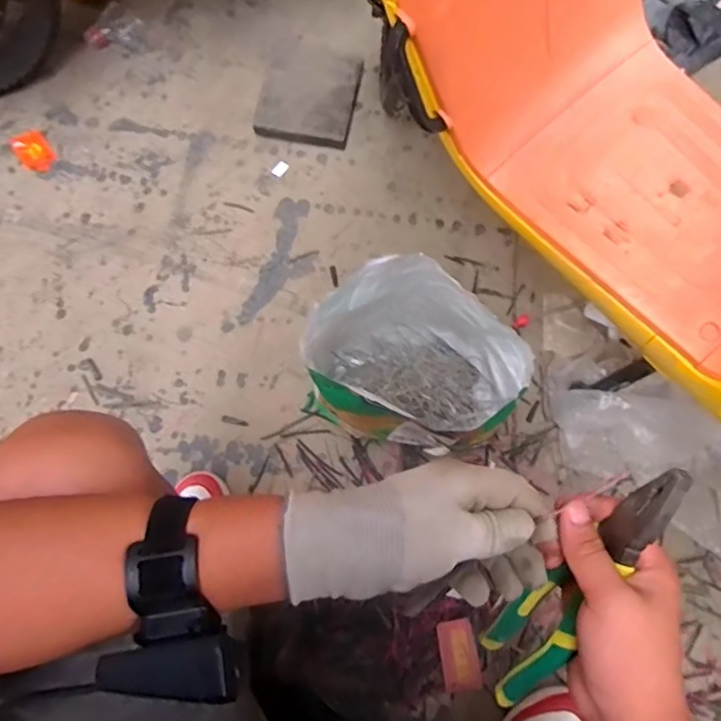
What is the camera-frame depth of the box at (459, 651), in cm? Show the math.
Opposite edges: (454, 619), (465, 691)
Actual span across the view ≈ 9.7 cm
Apparent span = √((465 - 454)² + (691 - 619)²) = 73 px
Focal length ≈ 580 px
Depth = focal length · actual span / apparent span = 580 · 9.7 / 73 = 77.1 cm
